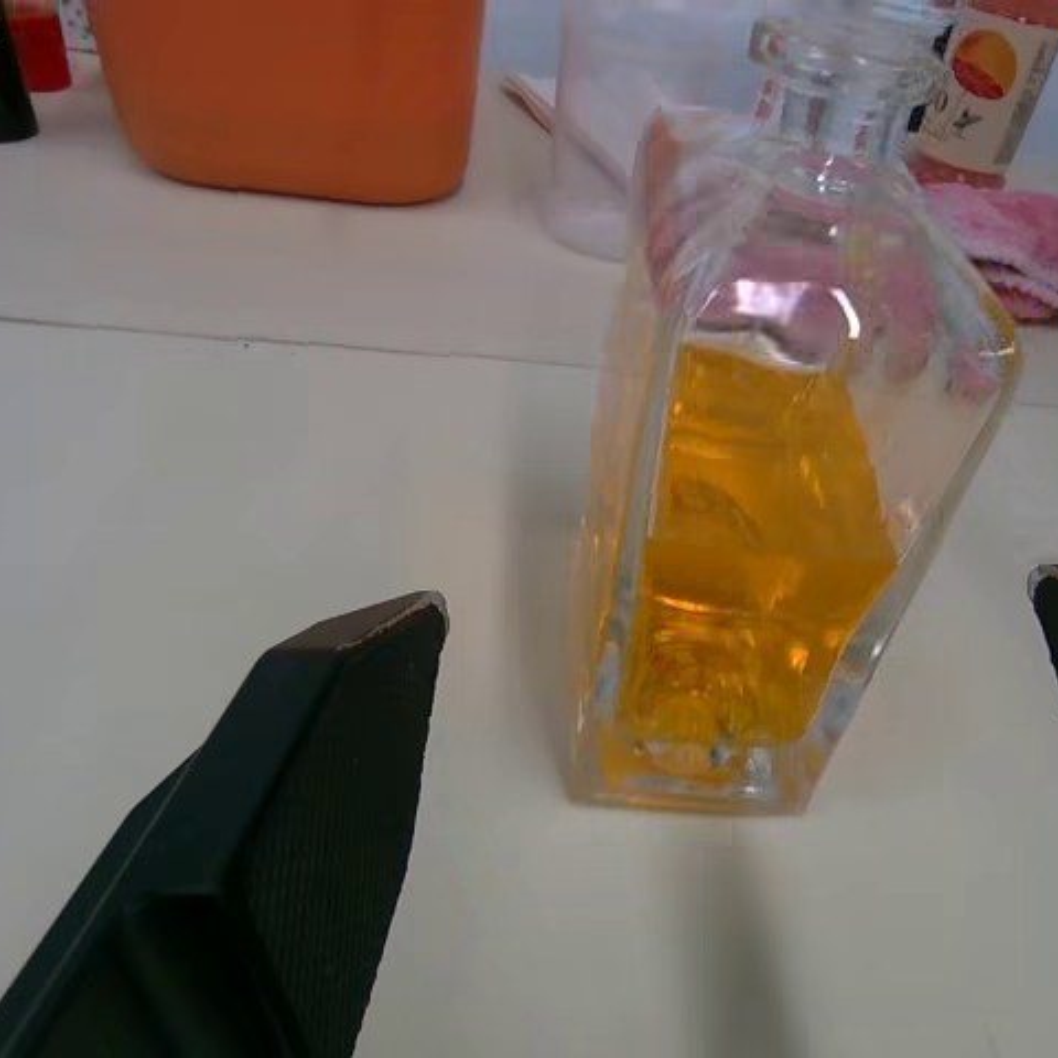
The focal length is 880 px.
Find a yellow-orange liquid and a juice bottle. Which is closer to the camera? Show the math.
Yellow-orange liquid: pixel (772, 552), depth: about 14.7 cm
Juice bottle: pixel (1006, 42), depth: about 48.8 cm
Comparison: 14.7 < 48.8
Closer: yellow-orange liquid
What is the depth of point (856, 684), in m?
0.169
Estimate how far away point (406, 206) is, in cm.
40.4
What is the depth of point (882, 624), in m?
0.157
